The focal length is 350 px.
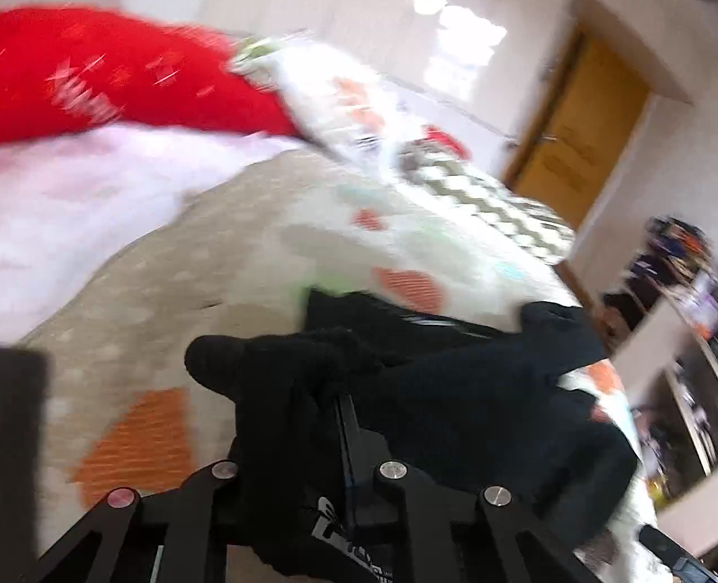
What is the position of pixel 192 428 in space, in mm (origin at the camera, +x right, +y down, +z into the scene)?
(-94, 79, 171)

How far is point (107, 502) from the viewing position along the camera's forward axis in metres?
0.052

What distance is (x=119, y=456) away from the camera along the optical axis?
5.34 inches

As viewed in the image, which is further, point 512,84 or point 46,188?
point 512,84

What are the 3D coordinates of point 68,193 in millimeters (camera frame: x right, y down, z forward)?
(-330, -124, 285)

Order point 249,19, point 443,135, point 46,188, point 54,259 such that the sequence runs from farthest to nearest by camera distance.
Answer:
1. point 249,19
2. point 443,135
3. point 46,188
4. point 54,259

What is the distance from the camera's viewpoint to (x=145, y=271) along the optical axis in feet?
0.803

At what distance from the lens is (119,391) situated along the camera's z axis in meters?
0.165

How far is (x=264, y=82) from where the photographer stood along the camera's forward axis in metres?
0.548

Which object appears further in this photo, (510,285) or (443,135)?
(443,135)

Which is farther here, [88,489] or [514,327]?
[514,327]

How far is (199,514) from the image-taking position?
56 mm

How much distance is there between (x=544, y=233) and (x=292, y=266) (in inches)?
24.61

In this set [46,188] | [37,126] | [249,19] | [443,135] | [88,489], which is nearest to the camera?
[88,489]

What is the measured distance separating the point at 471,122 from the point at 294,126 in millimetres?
1700

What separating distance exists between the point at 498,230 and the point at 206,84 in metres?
0.648

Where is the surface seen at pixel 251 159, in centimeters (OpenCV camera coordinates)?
(-16.2, -21.1, 49.7)

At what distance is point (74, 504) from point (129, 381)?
87 mm

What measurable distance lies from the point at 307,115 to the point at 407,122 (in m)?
0.344

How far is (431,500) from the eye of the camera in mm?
66

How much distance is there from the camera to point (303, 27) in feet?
5.398

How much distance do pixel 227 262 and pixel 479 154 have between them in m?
2.146

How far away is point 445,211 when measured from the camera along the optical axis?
26.75 inches
